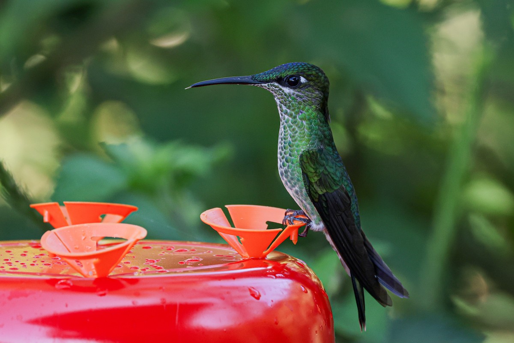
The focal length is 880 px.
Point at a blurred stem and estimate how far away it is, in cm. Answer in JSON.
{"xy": [452, 194], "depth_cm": 60.0}
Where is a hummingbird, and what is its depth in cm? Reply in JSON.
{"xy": [319, 175], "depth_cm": 34.6}
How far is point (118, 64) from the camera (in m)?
0.747
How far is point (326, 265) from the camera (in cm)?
43.4
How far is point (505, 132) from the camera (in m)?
0.731
